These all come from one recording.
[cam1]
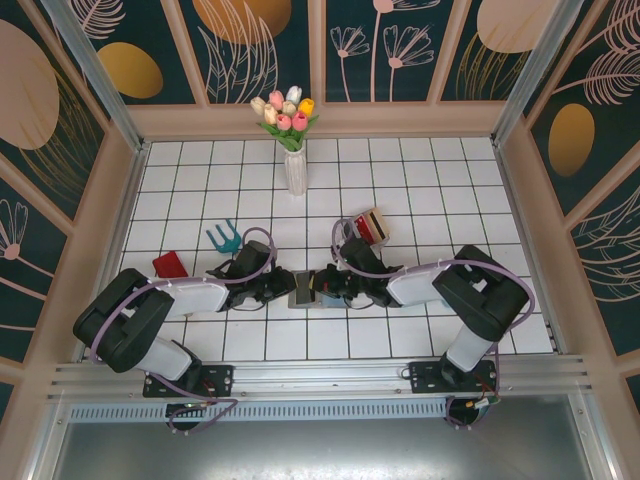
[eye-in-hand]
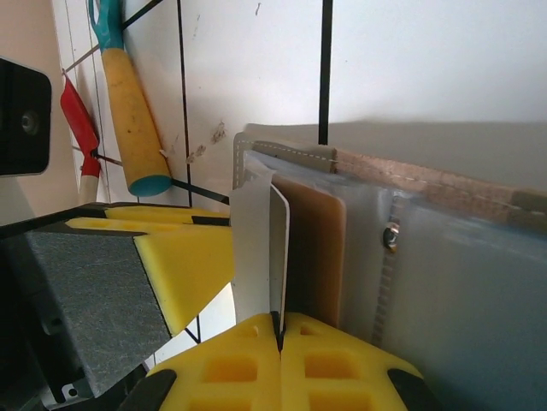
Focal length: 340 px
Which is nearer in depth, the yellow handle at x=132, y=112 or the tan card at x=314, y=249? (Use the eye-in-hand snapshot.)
the tan card
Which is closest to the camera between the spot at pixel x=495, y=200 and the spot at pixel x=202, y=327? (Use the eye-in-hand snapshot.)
the spot at pixel x=495, y=200
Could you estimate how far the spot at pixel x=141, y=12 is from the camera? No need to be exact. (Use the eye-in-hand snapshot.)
20 cm
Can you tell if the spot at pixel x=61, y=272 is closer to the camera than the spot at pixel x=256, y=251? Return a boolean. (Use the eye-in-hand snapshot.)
true
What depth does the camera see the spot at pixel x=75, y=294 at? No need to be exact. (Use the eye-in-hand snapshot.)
11 cm
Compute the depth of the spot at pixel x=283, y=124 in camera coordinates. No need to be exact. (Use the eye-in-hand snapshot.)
12 cm
